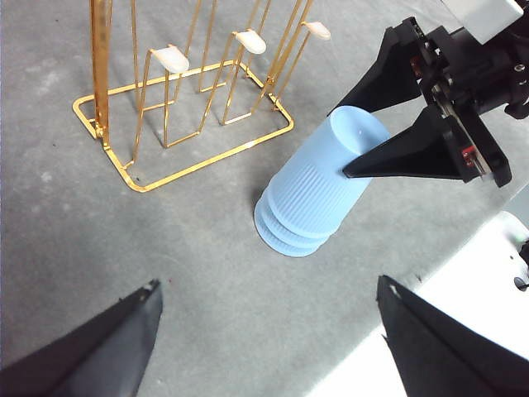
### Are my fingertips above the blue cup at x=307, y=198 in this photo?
no

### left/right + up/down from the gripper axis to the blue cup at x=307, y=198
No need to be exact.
0.03 meters right, then 0.04 meters down

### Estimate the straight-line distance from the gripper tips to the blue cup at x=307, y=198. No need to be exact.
0.21 meters

